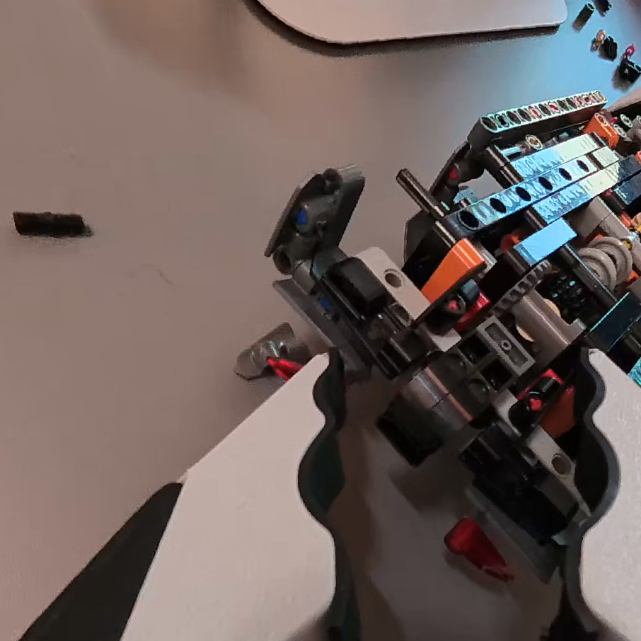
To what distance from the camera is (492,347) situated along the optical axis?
136mm

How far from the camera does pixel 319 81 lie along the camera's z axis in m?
0.266

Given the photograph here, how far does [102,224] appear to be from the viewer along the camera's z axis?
20.0cm

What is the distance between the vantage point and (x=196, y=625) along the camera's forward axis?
0.069 metres

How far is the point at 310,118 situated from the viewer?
0.254 m

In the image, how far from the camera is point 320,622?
66mm

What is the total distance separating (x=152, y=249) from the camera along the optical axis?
0.200 meters
